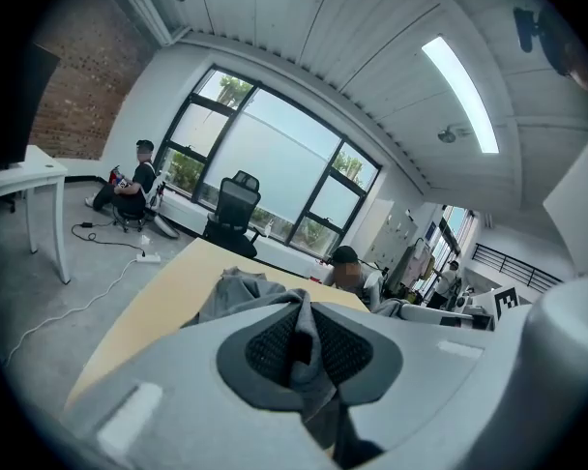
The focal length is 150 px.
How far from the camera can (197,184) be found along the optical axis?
1.894 m

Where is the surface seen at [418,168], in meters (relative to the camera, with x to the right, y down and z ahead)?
(2.319, -1.238, 2.049)

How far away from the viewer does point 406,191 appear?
2294 mm

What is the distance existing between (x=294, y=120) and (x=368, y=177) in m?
1.656

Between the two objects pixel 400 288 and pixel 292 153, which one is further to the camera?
pixel 400 288

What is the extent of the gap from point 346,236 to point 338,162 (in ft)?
4.273

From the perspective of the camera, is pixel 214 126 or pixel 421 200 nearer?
pixel 214 126

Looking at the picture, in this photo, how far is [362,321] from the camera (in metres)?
0.073

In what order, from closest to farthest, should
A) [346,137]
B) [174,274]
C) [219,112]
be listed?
1. [174,274]
2. [219,112]
3. [346,137]

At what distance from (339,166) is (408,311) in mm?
2551

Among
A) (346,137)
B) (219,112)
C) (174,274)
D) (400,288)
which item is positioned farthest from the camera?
(400,288)

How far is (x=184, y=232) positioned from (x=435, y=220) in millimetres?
5145

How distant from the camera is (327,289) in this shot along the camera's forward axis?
791mm

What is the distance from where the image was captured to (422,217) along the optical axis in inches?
100.90

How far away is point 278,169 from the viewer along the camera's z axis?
211.6 cm

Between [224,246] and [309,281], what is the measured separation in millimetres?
917

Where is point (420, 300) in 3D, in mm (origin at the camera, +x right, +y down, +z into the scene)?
(2902, 1554, 2556)

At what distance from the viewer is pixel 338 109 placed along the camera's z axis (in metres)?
1.658

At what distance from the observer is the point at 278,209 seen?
2296 millimetres

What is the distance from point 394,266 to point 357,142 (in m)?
2.226

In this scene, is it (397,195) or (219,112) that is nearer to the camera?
(219,112)

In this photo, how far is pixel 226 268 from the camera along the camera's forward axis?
52.7cm

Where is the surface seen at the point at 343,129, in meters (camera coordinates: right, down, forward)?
(0.780, -1.694, 1.930)
